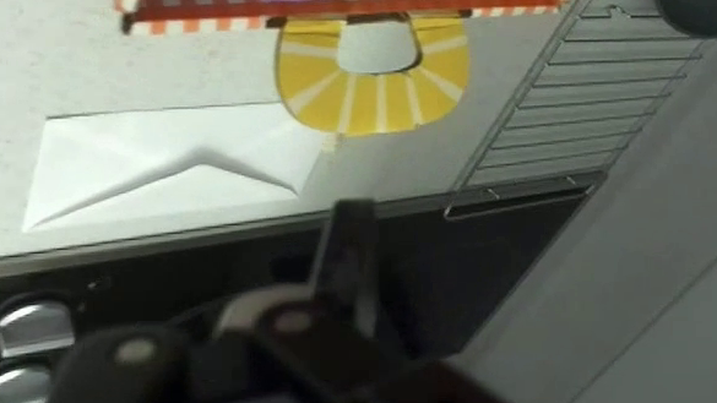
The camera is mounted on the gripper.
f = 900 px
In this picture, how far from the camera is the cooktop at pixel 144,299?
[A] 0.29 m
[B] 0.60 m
[B]
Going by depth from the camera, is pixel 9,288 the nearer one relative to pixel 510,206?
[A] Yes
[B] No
[A]
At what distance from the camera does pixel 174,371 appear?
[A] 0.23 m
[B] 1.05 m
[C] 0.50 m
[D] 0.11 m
[D]
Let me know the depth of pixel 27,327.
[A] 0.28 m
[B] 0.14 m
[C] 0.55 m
[C]
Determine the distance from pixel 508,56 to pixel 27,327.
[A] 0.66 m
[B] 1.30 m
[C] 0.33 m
[C]
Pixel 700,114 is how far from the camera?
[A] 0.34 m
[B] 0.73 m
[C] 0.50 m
[B]
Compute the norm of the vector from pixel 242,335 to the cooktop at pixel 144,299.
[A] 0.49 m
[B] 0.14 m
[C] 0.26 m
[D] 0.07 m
[A]
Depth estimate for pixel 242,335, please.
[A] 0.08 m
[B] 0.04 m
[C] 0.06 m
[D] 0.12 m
[D]
